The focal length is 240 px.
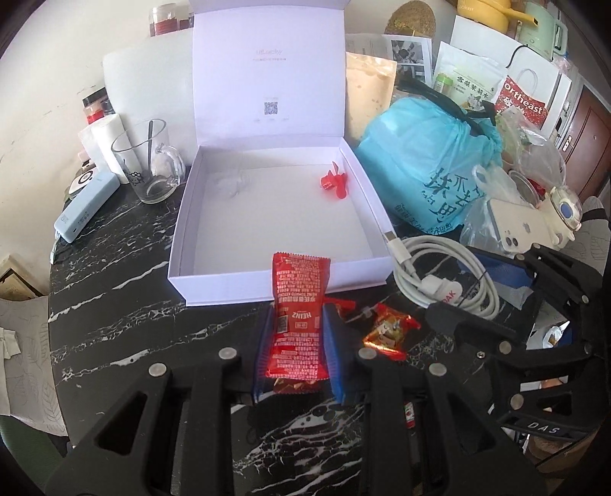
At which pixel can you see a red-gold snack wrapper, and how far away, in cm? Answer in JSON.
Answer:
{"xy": [389, 330], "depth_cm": 19.3}

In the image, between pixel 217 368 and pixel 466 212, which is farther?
pixel 466 212

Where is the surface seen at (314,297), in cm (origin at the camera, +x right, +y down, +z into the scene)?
(0.9, 2.8, 12.3)

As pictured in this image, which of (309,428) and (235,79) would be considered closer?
(309,428)

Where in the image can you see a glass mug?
(147, 164)

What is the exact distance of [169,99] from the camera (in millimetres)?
264

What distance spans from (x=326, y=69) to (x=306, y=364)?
1.182 feet

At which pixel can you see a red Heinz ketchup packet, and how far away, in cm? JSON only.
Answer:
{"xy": [298, 301], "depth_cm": 12.2}

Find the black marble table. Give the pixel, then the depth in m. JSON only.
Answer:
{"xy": [114, 305], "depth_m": 0.216}

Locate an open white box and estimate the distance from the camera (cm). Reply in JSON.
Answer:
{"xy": [229, 286], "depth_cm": 20.5}

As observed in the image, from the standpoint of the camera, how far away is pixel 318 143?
0.339 metres

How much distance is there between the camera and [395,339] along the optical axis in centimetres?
19.2

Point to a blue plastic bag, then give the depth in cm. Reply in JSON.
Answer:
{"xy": [424, 160], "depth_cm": 22.0}

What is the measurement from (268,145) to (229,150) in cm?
5.9

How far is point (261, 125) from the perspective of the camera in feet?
1.010

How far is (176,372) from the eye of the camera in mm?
64

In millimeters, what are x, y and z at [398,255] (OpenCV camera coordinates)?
(59, 6, 128)

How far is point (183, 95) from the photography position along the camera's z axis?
265 millimetres

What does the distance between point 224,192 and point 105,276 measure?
0.212m

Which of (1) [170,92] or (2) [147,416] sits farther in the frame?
(1) [170,92]

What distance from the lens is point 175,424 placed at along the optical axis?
51 millimetres

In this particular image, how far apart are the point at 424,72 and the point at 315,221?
0.544 meters

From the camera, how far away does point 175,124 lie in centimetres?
29.4
